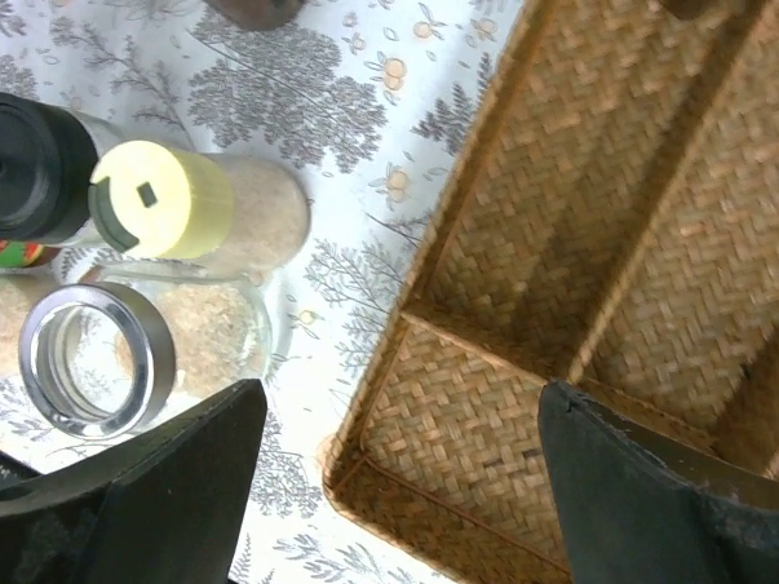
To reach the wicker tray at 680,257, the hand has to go right.
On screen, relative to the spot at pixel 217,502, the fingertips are higher.
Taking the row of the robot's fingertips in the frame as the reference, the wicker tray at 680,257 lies above it.
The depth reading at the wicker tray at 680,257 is 275 mm.
